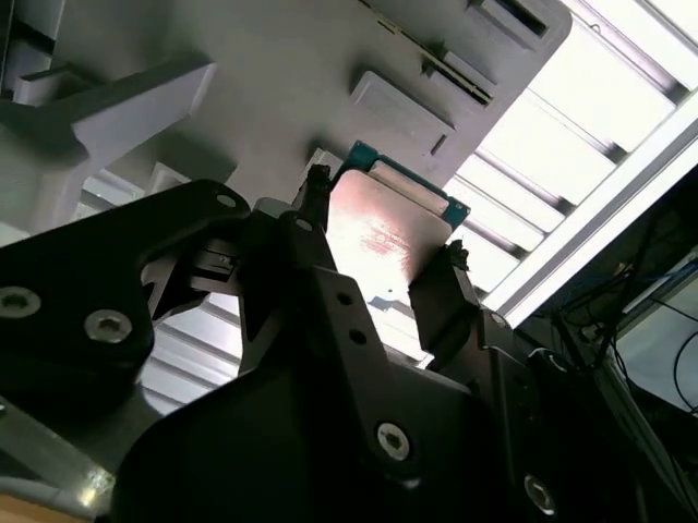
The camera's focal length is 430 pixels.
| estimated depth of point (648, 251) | 111.9cm |
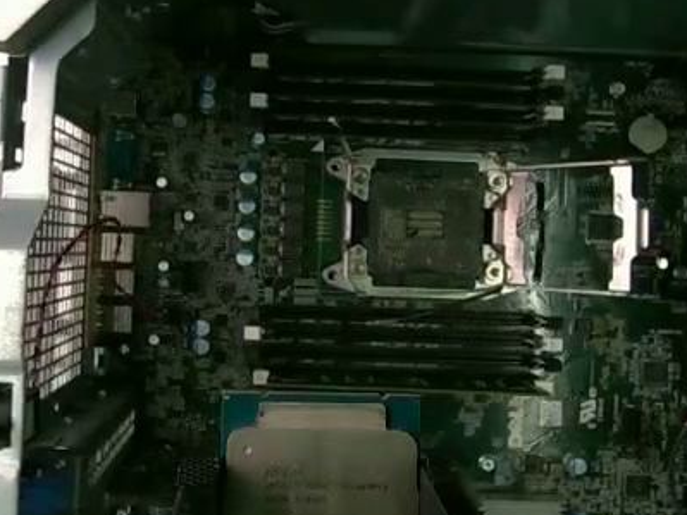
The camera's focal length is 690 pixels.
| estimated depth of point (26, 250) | 19.3cm |
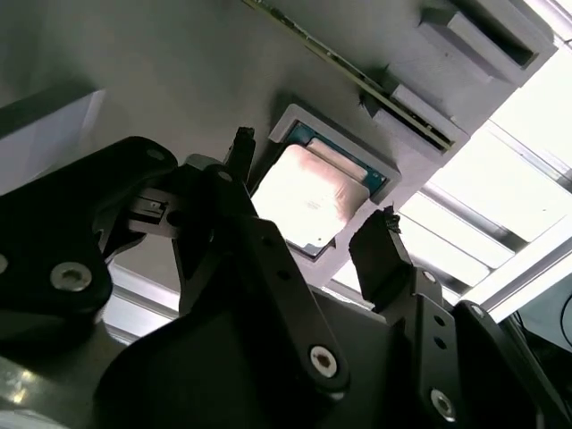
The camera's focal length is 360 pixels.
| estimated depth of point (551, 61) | 14.2cm |
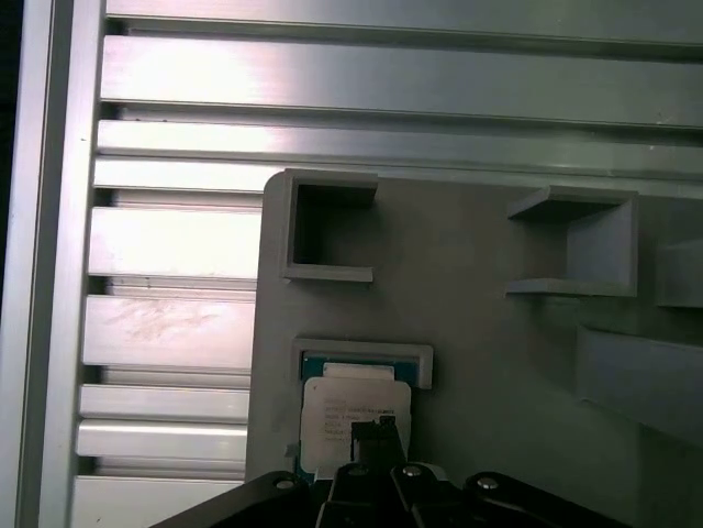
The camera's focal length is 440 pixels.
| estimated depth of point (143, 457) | 19.2cm |
